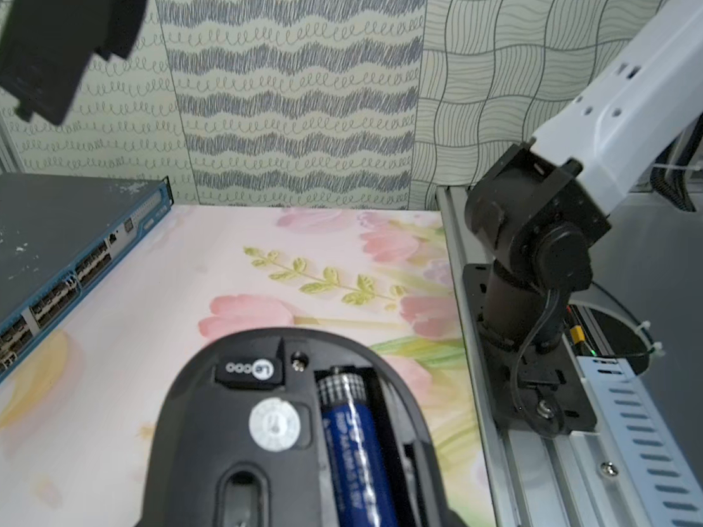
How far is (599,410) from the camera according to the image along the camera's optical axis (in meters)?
0.343

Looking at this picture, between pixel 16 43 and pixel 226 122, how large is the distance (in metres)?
0.592

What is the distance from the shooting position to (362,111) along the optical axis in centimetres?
63.2

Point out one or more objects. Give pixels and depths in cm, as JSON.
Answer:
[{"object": "blue battery", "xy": [360, 484], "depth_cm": 7.3}, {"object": "thin black cover", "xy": [67, 21], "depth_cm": 8.9}, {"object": "wireless mouse receiver", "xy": [249, 371], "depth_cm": 8.2}]

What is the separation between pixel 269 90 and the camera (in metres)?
0.622

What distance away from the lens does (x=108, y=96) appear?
638 mm

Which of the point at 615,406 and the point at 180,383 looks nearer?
the point at 180,383

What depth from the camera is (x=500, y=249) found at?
33.2cm

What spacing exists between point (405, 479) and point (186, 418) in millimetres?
41

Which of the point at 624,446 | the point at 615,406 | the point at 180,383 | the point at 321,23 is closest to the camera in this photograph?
the point at 180,383

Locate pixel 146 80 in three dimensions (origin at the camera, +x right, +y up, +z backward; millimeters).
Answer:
(-310, 255, -623)

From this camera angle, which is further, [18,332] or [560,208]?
[18,332]

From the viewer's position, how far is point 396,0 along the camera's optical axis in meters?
0.561

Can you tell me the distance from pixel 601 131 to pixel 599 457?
8.06 inches

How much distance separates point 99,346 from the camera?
1.270ft

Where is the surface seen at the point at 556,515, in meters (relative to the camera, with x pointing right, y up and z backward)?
(0.128, -0.150, -0.280)

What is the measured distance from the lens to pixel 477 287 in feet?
1.488

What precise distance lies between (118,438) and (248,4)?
0.516 metres
